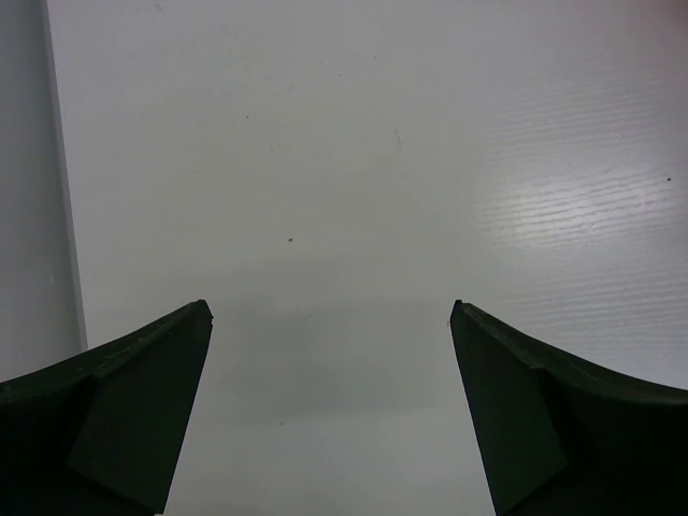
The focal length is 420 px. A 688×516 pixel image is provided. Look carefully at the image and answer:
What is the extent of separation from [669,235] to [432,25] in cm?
20.7

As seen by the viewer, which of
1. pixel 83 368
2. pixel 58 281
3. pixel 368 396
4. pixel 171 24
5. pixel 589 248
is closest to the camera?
pixel 83 368

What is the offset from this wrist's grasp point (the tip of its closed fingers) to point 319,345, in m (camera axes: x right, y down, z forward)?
(-0.014, 0.046, 0.163)

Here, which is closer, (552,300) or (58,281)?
(552,300)

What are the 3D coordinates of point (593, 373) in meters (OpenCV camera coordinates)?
(0.048, 0.022, 0.081)

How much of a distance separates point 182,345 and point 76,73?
0.35m

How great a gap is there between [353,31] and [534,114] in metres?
0.14

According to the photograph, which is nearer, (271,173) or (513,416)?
(513,416)

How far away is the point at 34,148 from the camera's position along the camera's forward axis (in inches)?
15.61

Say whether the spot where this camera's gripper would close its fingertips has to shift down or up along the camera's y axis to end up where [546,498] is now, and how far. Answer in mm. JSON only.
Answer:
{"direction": "down", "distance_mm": 28}

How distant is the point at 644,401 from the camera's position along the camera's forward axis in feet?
0.18

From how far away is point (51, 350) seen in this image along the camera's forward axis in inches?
15.99

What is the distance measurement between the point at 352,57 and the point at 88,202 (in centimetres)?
25.2

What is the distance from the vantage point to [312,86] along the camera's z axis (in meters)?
0.31

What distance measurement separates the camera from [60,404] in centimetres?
7.3

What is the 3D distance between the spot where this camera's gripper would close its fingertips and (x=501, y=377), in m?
0.07

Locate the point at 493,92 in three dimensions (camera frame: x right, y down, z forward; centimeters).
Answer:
(9.8, -11.1, 28.2)

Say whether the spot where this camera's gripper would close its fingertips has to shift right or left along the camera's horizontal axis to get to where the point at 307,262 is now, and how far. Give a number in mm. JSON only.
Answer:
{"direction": "left", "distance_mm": 23}

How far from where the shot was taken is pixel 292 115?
315 millimetres

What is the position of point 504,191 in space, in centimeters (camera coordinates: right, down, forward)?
(10.5, -4.5, 28.1)

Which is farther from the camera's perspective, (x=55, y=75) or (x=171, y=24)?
(x=55, y=75)

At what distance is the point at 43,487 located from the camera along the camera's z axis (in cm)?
7.0

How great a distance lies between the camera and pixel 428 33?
291mm

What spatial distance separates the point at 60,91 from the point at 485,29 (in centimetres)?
35.4

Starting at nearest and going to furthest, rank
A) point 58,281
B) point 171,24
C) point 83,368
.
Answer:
point 83,368 < point 171,24 < point 58,281

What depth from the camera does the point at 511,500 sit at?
97 mm

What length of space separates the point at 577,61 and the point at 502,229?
0.12 m
